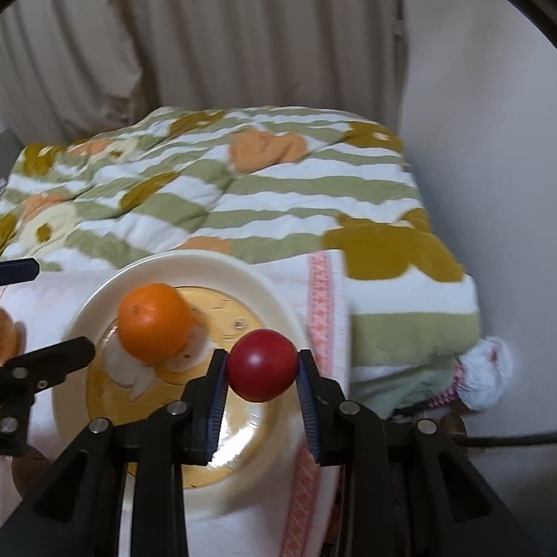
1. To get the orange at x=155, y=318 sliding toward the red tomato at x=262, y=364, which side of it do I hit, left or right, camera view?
Left
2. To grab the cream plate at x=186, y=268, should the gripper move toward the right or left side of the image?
Left
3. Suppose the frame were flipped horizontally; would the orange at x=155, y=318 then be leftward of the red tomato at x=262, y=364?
No
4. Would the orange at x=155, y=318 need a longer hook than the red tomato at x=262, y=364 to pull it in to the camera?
Yes
